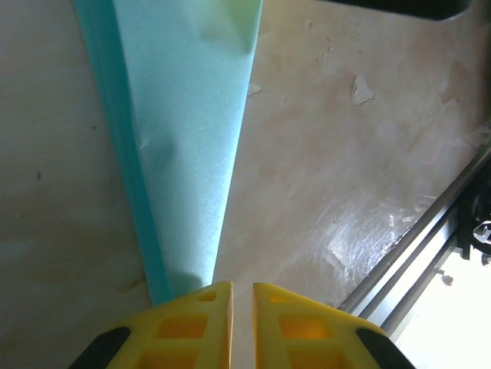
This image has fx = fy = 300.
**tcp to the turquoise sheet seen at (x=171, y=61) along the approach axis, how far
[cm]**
Roughly 1.6 cm.

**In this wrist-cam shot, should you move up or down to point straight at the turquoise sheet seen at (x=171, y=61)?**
Up.

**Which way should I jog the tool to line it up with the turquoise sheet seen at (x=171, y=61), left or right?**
That's left.

